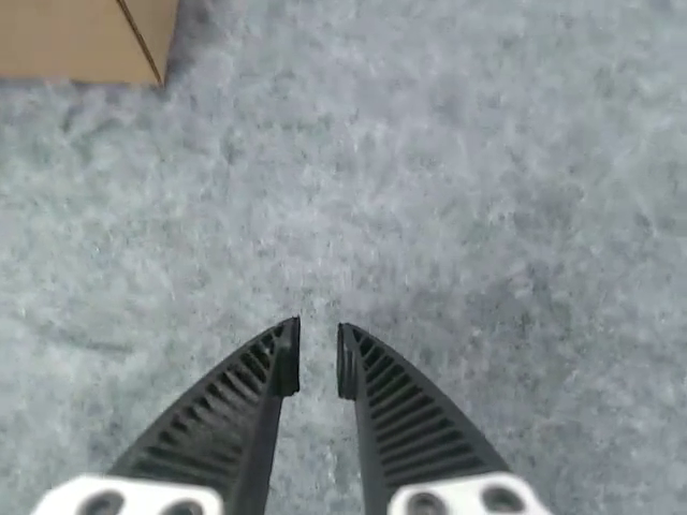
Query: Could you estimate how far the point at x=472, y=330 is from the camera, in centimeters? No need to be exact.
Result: The depth is 18 centimeters.
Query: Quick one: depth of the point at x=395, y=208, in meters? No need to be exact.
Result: The camera is 0.20 meters from the point at x=395, y=208.
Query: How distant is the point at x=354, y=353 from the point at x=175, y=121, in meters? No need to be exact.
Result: I get 0.14 meters.
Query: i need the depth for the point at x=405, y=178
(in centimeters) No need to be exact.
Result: That's 20 centimeters.
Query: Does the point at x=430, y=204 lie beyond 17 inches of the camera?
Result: No
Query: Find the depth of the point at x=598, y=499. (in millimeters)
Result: It's 164 millimeters away.
